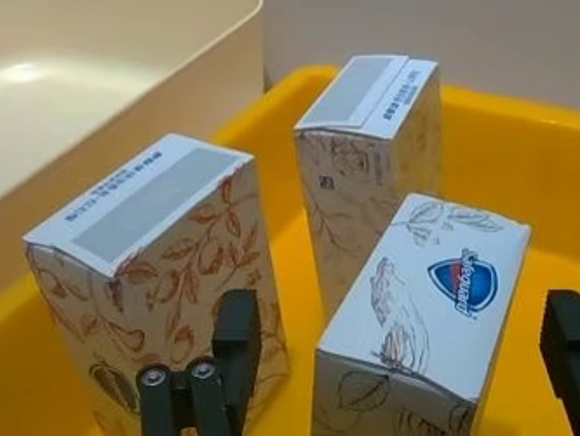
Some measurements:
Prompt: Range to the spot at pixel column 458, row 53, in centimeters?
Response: 38.9 centimetres

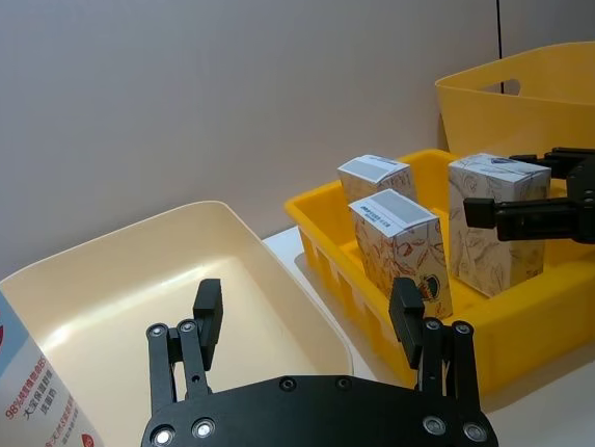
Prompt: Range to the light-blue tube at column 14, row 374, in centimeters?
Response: 20.5 centimetres

